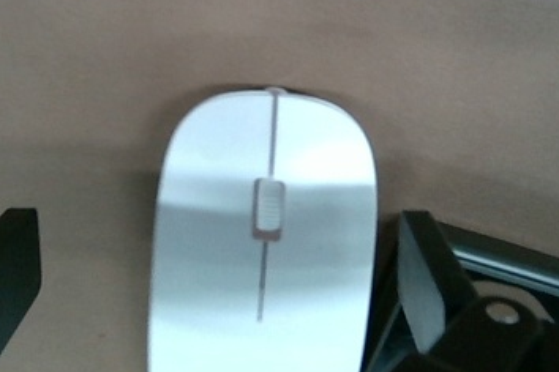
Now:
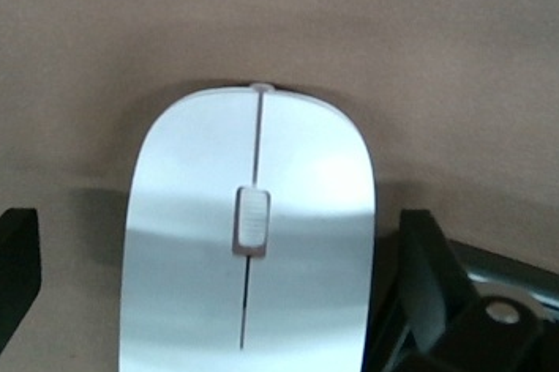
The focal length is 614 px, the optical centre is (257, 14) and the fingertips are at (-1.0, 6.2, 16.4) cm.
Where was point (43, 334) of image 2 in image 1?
[78, 311]
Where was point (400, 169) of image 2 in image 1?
[397, 162]
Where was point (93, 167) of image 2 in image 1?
[125, 161]
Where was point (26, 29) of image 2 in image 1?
[64, 39]
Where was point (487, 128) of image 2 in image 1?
[474, 126]
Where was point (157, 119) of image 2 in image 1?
[182, 119]
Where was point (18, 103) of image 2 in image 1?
[56, 105]
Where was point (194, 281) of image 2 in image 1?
[218, 262]
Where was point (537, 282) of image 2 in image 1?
[518, 258]
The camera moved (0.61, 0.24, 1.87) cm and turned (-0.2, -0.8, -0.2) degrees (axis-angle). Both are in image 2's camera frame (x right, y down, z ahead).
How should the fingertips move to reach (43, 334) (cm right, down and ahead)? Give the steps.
In image 1: (78, 311)
Lens distortion: small
With the camera's turn undone = (78, 311) rotated by (0.2, 0.8, 0.2) degrees = (87, 307)
Parallax in x = 87 − 43 = 44 px
Pixels from centre = 87 − 257 = -170 px
Depth = (focal length × move right − pixels from centre × move ahead) ÷ parallax = (614 × 0.61 − (-170) × 1.87) ÷ 44 = (374.54 − (-317.9)) ÷ 44 = 692.44 ÷ 44 = 15.7 cm
Right of the camera = (x − centre x) × depth ÷ focal length = (43 − 257) × 15.7 ÷ 614 = -5.5 cm
Down from the camera = (y − centre y) × depth ÷ focal length = (334 − 14) × 15.7 ÷ 614 = 8.2 cm
Offset = (right, down, depth) − fingertips = (-5.5, 8.2, 15.7) − (-1.0, 6.2, 16.4) = (-4.5, 2.0, -0.7) cm
Between the fingers? no
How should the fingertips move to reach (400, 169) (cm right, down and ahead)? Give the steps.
In image 1: (397, 162)
Lens distortion: small
With the camera's turn undone = (397, 162) rotated by (0.2, 0.8, 0.2) degrees = (405, 161)
Parallax in y = 161 − 169 = -8 px, too small to triangulate
Estimated depth ≈ 15.2 cm
Right of the camera = (x − centre x) × depth ÷ focal length = (400 − 257) × 15.2 ÷ 614 = 3.5 cm
Down from the camera = (y − centre y) × depth ÷ focal length = (169 − 14) × 15.2 ÷ 614 = 3.8 cm
Offset = (right, down, depth) − fingertips = (3.5, 3.8, 15.2) − (-1.0, 6.2, 16.4) = (4.5, -2.4, -1.2) cm
Between the fingers? no
